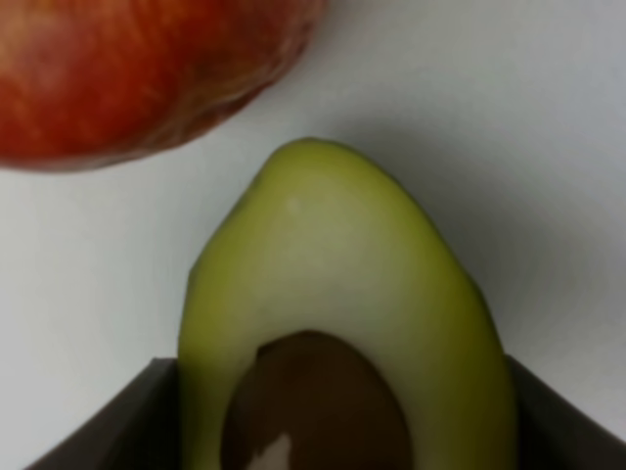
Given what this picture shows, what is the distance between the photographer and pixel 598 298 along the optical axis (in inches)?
5.18

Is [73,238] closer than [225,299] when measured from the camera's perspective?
No

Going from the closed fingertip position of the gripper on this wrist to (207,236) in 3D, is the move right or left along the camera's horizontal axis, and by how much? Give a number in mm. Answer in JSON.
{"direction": "left", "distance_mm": 29}

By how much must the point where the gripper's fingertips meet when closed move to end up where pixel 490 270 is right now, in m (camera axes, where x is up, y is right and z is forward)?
(0.024, 0.036, 0.014)

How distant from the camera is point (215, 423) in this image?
0.100 m

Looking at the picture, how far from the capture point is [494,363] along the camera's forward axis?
0.310ft

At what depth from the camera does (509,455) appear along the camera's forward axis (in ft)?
0.305

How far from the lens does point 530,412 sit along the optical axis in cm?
9.7

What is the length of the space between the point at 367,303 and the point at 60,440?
0.055 m

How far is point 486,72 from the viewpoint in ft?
0.400

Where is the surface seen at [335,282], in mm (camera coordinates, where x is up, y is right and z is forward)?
(-7, 4, 95)

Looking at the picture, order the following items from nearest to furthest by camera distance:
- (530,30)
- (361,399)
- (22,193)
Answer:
1. (361,399)
2. (530,30)
3. (22,193)

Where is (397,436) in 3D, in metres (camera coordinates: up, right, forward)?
(-0.030, 0.013, 0.090)

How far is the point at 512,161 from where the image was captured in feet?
0.413

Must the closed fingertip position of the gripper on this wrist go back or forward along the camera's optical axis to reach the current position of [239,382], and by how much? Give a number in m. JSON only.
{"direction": "back", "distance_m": 0.022}

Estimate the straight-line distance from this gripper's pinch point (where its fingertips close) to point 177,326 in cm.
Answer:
4.8

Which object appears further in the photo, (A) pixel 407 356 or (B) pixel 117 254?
(B) pixel 117 254

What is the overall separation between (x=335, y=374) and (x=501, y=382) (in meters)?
0.027

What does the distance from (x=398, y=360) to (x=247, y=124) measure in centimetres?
6.5

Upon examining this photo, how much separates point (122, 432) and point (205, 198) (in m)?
0.061

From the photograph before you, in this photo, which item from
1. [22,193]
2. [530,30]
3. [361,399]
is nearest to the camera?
[361,399]

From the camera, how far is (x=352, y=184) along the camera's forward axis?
0.317 ft

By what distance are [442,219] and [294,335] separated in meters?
0.052

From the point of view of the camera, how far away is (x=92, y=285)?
0.147 m

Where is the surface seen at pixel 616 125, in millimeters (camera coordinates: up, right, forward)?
(23, 62, 121)

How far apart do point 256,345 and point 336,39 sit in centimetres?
6.6
